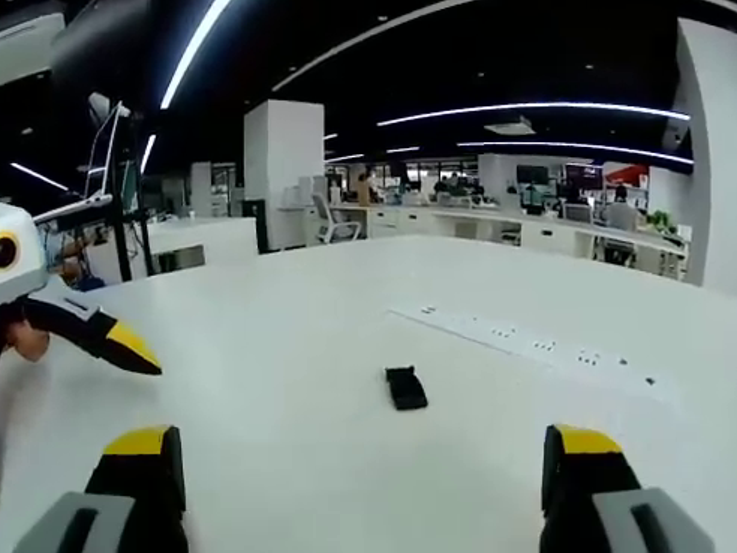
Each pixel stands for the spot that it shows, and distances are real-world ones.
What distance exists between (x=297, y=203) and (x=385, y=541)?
14.771ft

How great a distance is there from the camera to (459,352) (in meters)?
0.239

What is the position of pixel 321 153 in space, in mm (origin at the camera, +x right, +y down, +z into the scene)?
(-774, -2058, 4965)

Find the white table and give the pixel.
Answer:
(334, 538)

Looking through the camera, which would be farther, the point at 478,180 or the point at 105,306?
the point at 478,180

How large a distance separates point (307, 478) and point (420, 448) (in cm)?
5.9

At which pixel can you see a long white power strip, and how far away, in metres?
[544,351], 0.229 metres

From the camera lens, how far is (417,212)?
108.08 inches

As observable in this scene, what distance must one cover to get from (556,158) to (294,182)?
14.644ft

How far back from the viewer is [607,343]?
9.07 inches

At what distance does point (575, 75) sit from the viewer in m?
2.687

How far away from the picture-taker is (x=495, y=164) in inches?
192.48

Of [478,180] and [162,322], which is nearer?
[162,322]

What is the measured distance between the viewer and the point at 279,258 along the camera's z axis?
642mm

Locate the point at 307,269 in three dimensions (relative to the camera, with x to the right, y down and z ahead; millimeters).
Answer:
(-105, -14, 542)

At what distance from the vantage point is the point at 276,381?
207mm

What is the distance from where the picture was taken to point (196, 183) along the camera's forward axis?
5002 millimetres

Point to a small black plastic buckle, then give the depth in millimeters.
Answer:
(405, 387), 186 millimeters

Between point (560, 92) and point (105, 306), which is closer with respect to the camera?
point (105, 306)

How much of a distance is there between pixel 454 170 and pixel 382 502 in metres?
5.692
